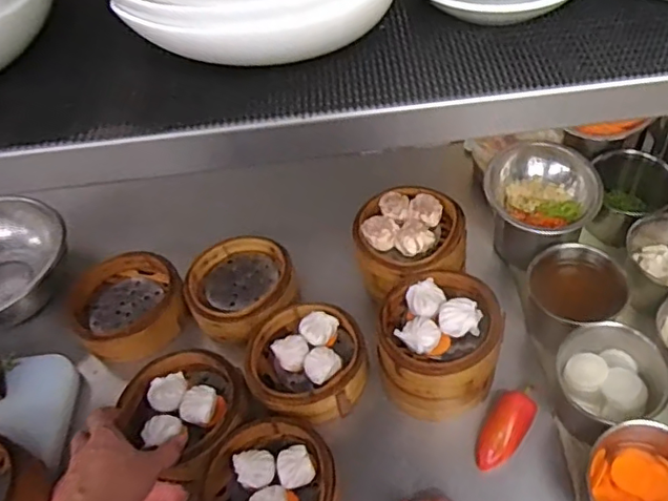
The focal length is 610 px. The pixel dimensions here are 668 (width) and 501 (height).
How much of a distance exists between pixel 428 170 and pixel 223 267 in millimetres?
444

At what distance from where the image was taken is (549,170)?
0.806 m

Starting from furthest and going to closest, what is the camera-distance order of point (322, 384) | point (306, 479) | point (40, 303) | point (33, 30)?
point (40, 303)
point (322, 384)
point (306, 479)
point (33, 30)

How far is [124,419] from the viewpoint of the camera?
0.746m

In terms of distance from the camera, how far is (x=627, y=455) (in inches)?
24.25

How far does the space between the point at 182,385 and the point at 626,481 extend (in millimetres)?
518

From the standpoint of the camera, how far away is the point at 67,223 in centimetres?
95.0

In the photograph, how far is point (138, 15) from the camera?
0.312 metres

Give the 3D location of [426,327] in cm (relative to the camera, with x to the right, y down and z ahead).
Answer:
(10.9, 8.8, 68.3)

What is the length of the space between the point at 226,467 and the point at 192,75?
479 mm

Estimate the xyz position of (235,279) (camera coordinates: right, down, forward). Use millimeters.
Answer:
(-135, 43, 905)

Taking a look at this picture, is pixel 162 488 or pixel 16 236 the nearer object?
pixel 162 488

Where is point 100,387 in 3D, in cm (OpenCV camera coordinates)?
(-30.3, 18.2, 85.9)

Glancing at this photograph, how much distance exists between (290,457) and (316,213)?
568mm

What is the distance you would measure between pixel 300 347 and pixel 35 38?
462 millimetres

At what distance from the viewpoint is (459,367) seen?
0.656m

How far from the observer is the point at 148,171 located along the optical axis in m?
0.989

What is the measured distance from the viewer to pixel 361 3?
307 millimetres

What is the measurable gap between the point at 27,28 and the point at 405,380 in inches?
18.86

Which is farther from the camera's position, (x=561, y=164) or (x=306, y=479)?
(x=561, y=164)

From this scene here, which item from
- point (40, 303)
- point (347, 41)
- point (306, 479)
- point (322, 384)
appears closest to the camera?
point (347, 41)

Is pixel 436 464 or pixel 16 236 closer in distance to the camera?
pixel 436 464

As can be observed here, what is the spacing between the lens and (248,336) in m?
0.817
